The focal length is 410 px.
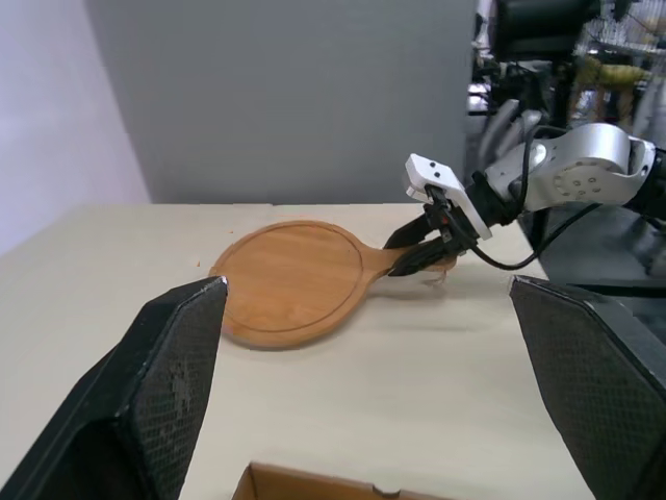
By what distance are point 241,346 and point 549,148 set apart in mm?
361

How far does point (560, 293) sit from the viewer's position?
0.08 meters

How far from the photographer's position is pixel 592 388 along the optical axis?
7.1 cm

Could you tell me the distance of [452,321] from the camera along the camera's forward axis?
0.43m

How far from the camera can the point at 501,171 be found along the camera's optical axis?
16.04 inches

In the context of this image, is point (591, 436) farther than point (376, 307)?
No

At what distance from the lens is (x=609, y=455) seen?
0.07m

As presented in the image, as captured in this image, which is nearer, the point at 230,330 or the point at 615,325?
the point at 615,325

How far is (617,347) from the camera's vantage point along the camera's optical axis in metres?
0.07

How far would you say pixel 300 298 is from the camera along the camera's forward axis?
465 mm

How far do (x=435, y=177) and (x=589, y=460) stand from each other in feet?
1.13

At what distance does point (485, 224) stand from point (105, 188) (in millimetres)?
771

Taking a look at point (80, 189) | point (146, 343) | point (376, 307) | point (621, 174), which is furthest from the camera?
point (80, 189)

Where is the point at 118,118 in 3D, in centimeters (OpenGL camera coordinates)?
(-45.1, 27.1, -85.1)

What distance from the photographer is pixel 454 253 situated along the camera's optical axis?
42.5 centimetres

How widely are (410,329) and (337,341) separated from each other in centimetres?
7.8

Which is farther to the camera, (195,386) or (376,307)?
(376,307)

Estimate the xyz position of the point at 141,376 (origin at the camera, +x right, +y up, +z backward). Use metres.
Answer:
(-0.029, -0.019, -0.060)

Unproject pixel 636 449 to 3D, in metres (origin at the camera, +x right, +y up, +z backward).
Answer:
(0.046, -0.031, -0.062)

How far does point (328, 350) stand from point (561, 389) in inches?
13.64

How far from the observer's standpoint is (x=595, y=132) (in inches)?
13.99

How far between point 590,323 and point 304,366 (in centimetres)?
35.1

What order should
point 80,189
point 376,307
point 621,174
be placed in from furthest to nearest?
point 80,189 > point 376,307 > point 621,174
